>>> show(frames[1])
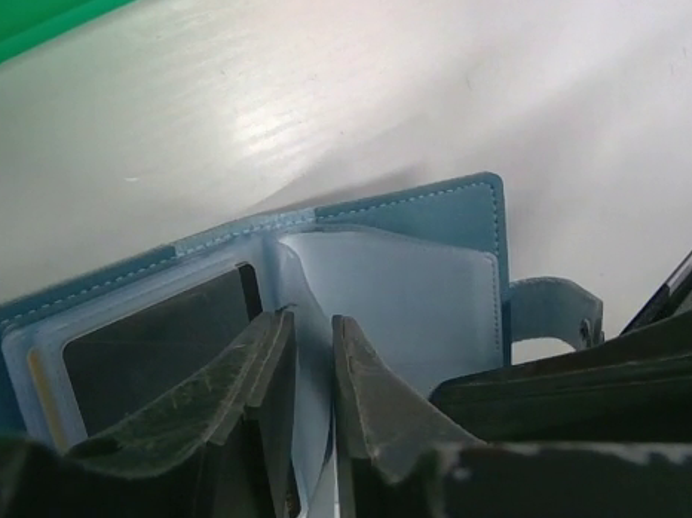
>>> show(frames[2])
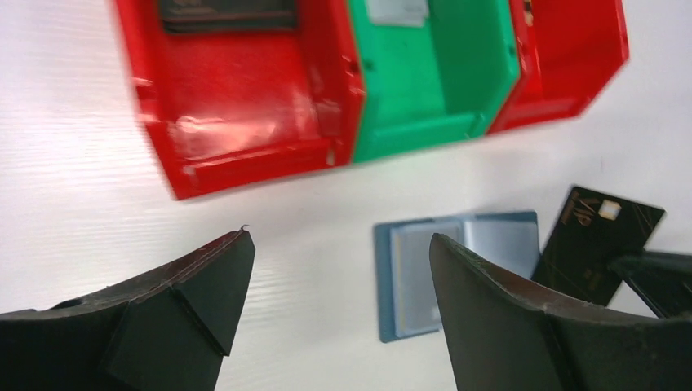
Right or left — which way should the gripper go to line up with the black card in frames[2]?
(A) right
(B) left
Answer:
(A) right
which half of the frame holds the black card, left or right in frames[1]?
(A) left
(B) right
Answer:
(A) left
